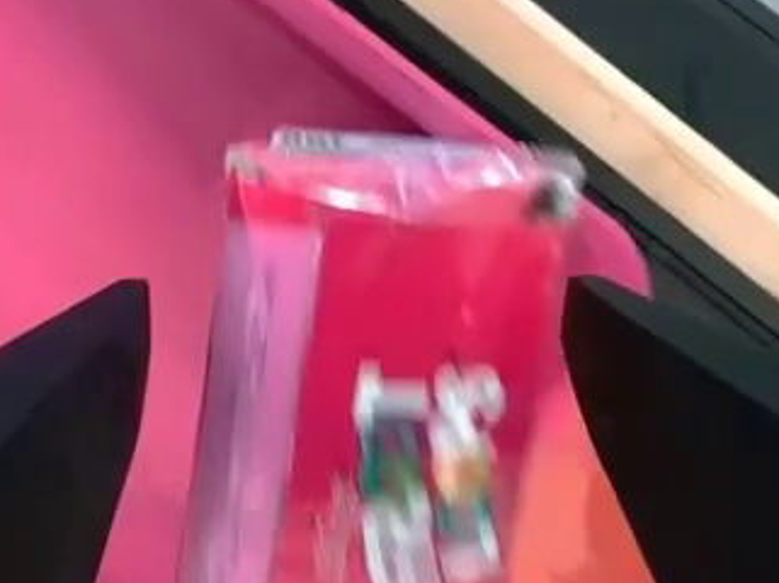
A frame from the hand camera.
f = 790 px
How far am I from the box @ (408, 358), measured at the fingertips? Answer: 17 millimeters
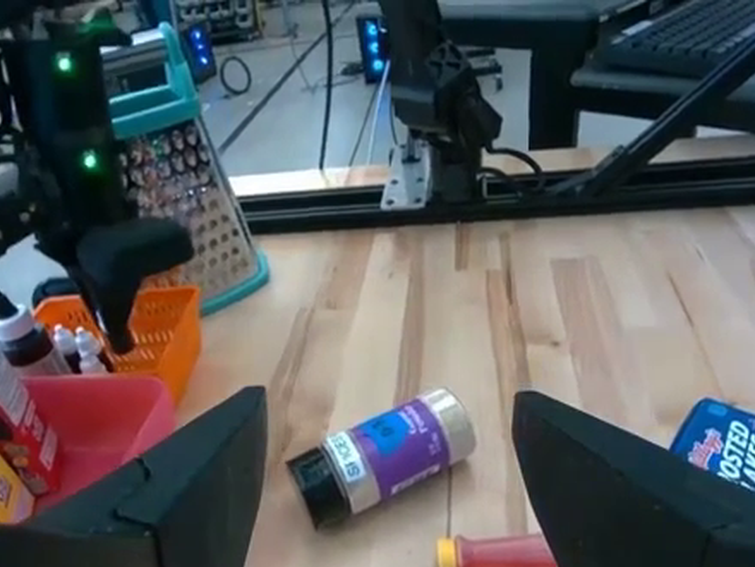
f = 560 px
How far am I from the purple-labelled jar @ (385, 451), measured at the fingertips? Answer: 223 millimeters
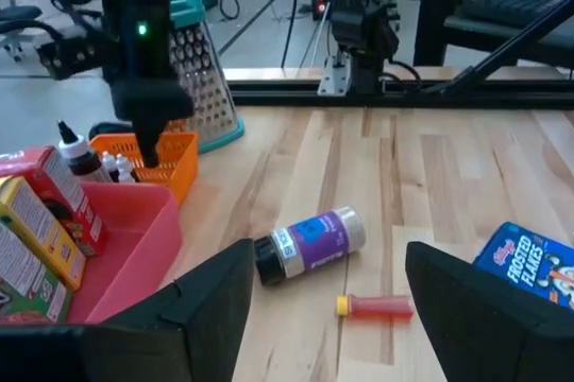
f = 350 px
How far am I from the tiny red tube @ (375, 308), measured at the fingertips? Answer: 212 millimeters
